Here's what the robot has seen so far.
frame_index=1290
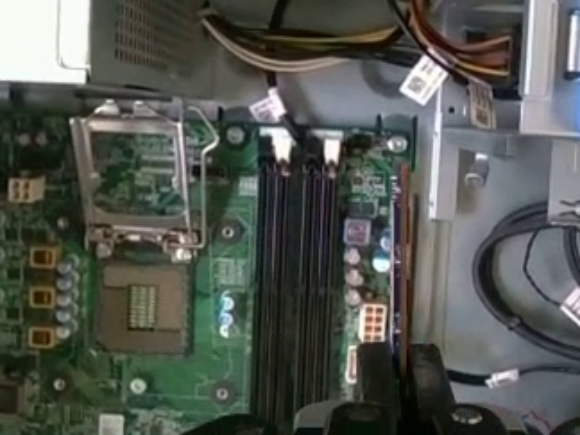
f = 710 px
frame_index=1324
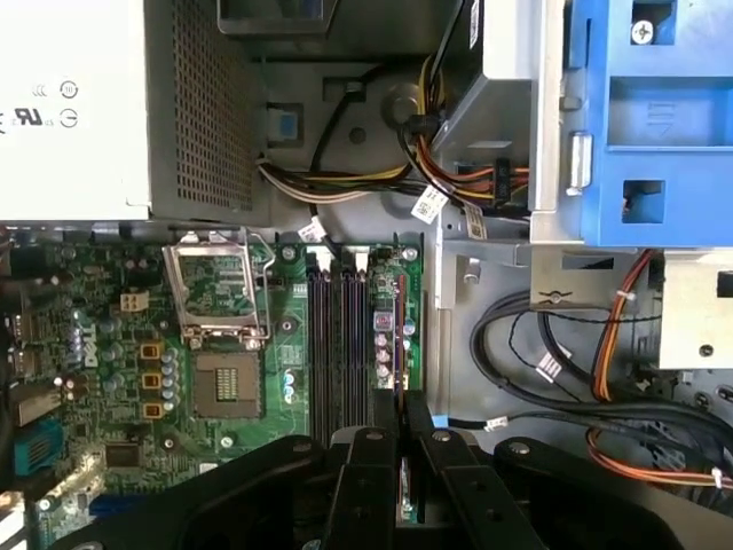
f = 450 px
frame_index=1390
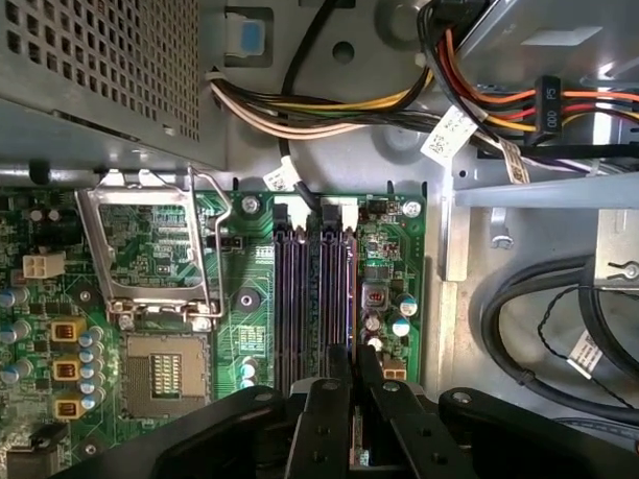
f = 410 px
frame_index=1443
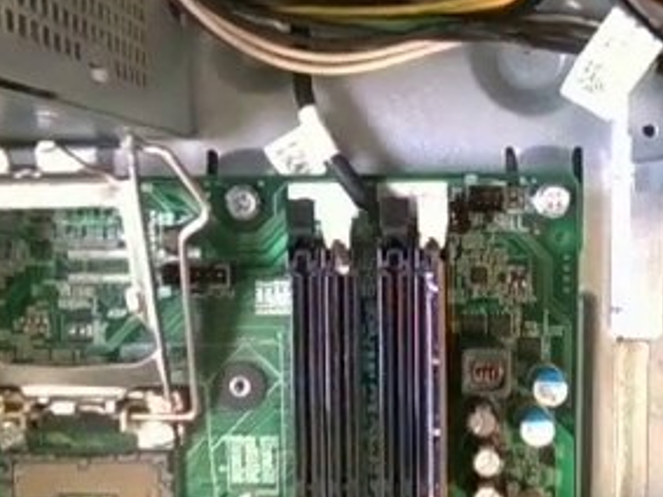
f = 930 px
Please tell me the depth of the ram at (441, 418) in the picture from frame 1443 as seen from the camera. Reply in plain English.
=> Seen from the camera, the ram at (441, 418) in the picture from frame 1443 lies at a depth of 20.9cm.
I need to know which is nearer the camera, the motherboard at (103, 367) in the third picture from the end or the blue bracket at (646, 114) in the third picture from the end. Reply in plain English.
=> When the motherboard at (103, 367) in the third picture from the end and the blue bracket at (646, 114) in the third picture from the end are compared by distance to the camera, the closer is the blue bracket.
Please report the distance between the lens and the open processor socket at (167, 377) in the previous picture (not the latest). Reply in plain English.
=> The camera sees the open processor socket at (167, 377) in the previous picture (not the latest) at a depth of 19.2cm.
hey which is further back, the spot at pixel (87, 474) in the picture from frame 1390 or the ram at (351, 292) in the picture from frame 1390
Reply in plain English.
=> Measured from the camera, the farther of the spot at pixel (87, 474) in the picture from frame 1390 and the ram at (351, 292) in the picture from frame 1390 is the ram at (351, 292) in the picture from frame 1390.
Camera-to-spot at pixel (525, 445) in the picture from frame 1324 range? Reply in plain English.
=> From the lens, the spot at pixel (525, 445) in the picture from frame 1324 is about 11.2cm away.
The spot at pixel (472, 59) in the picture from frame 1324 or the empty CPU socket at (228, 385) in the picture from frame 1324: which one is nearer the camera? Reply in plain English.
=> Of the two, the spot at pixel (472, 59) in the picture from frame 1324 and the empty CPU socket at (228, 385) in the picture from frame 1324, the one nearest the camera is the spot at pixel (472, 59) in the picture from frame 1324.
